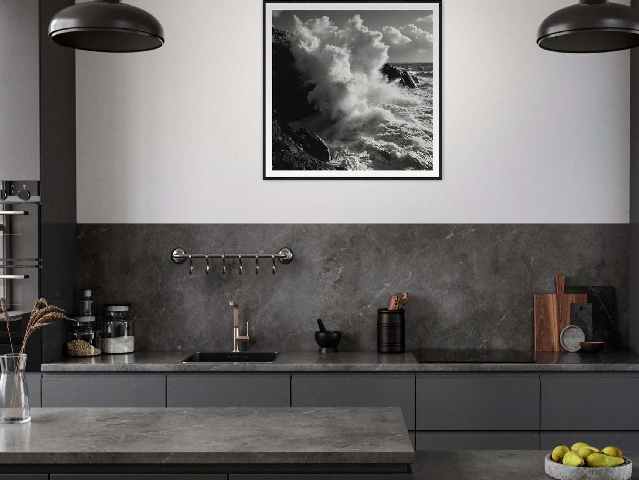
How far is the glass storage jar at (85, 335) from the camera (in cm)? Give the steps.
Opposite edges: (83, 315), (83, 356)
True size: about 24.2 cm
Size in the image = 356 - 315 = 41 px
Focal length: about 710 px
Depth = focal length * true size / size in the image = 710 * 24.2 / 41 = 419.1 cm
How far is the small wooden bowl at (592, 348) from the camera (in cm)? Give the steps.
Opposite edges: (580, 347), (604, 347)
True size: about 14.4 cm
Size in the image = 604 - 580 = 24 px
Depth = focal length * true size / size in the image = 710 * 14.4 / 24 = 426.0 cm
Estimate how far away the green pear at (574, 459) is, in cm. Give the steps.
Opposite edges: (562, 459), (584, 459)
True size: about 6.5 cm
Size in the image = 584 - 562 = 22 px
Depth = focal length * true size / size in the image = 710 * 6.5 / 22 = 209.8 cm
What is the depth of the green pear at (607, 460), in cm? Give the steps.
Opposite edges: (584, 459), (625, 460)
True size: about 11.9 cm
Size in the image = sqrt((625 - 584)^2 + (460 - 459)^2) = 41 px
Depth = focal length * true size / size in the image = 710 * 11.9 / 41 = 206.1 cm
